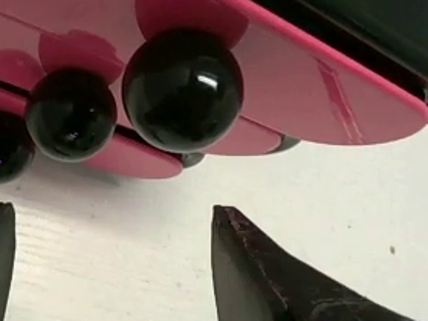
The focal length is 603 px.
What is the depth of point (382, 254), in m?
0.451
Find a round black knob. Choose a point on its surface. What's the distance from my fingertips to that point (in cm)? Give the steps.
Where the fingertips would meet: at (110, 219), depth ≈ 14.9 cm
Round black knob: at (182, 89), depth ≈ 13.7 cm
Forward = object depth − fingertip depth = 13.7 − 14.9 = -1.2 cm
Right of the fingertips ≈ 1.7 cm
Down from the fingertips ≈ -3.1 cm
Straight-line distance = √(forward² + right² + down²) = √((-1.2)² + 1.7² + (-3.1)²) = 3.7 cm
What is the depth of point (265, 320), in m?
0.085
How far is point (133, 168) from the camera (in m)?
0.284
